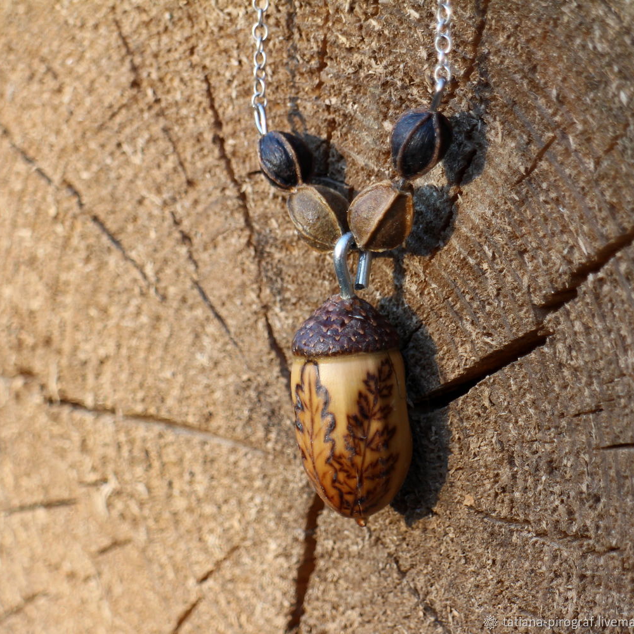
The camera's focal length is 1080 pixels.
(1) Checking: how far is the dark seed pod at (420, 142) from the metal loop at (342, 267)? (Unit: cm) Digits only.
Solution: 1.9
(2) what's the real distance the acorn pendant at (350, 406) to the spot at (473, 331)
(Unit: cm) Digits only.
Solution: 1.8
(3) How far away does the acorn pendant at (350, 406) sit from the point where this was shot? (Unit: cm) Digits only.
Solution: 13.4
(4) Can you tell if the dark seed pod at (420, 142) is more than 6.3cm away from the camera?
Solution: Yes
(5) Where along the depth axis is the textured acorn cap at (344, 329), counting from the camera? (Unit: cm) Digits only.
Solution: 13.3
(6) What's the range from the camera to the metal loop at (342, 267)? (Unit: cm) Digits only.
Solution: 13.7
